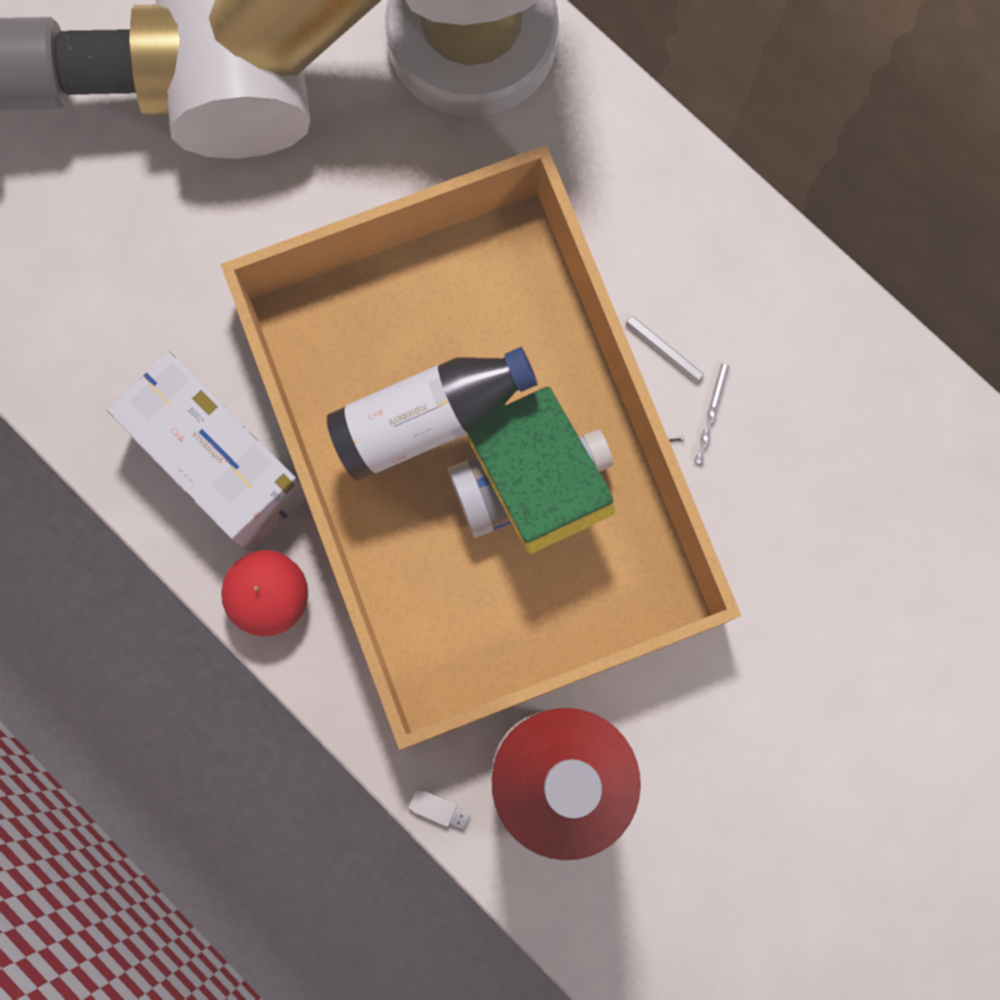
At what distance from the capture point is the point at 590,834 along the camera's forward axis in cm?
78.6

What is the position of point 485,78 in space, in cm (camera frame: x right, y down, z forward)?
(-1.1, -33.3, 109.9)

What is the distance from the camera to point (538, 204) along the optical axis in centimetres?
111.5

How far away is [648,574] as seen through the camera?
1067mm

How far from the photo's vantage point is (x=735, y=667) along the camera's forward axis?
1058mm

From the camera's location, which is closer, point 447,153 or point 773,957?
point 773,957

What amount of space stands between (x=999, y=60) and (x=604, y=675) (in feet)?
1.762

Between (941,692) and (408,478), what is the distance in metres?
0.438

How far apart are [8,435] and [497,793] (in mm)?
1169

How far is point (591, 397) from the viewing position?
1089mm

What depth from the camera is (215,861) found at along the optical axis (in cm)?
168.1

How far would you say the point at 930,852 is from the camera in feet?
3.400

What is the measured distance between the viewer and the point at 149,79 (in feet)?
3.385

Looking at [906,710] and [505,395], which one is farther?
[906,710]

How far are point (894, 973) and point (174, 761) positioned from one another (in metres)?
0.966

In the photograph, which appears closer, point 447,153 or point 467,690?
point 467,690

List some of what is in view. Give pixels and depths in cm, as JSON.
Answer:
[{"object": "bottle", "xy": [426, 410], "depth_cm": 97.3}]

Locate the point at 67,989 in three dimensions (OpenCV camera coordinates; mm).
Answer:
(-376, 425, 1209)
